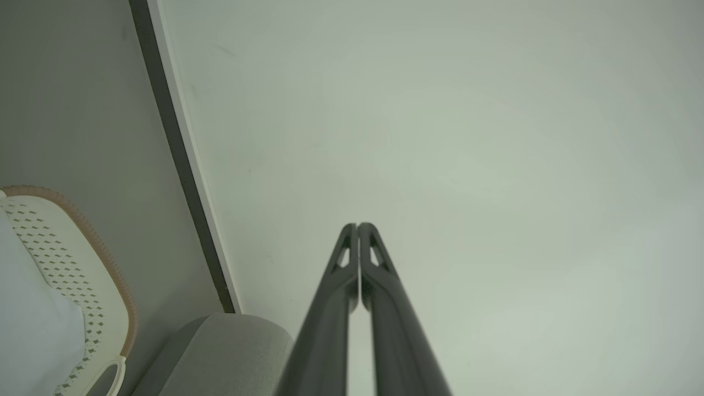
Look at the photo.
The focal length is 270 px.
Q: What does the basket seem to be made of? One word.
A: Plastic
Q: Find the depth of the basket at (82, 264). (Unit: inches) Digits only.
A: 14.1
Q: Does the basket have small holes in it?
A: Yes, it does.
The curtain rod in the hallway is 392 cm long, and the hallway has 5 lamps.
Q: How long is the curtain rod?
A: 392 cm
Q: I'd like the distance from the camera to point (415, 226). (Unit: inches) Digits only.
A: 29.9
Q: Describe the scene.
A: A dark gripper with its two fingers together points towards a large, plain white surface. On the left, a pale basket with small holes and a tan rim holds something white, next to a rounded grey object. A dark strip runs along the edge of the white surface.
